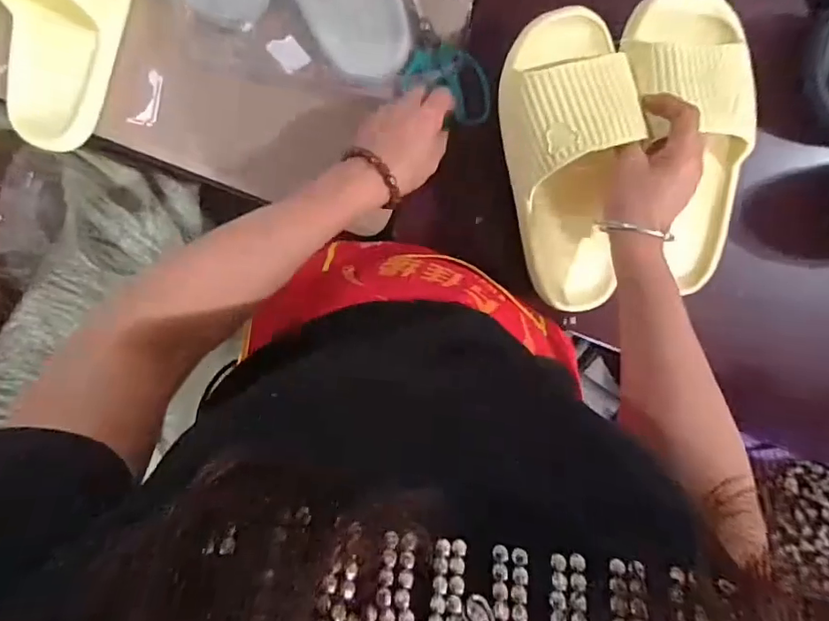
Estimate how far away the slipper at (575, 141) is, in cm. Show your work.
Edge pixels: (546, 12), (602, 304)
Physical size across the line of sight ≈ 24.9 cm
Size in pixels = sqrt((602 - 546)^2 + (304 - 12)^2) = 297 px
Focal length ≈ 520 px
Depth = focal length * physical size / size in pixels = 520 * 24.9 / 297 = 43.6 cm
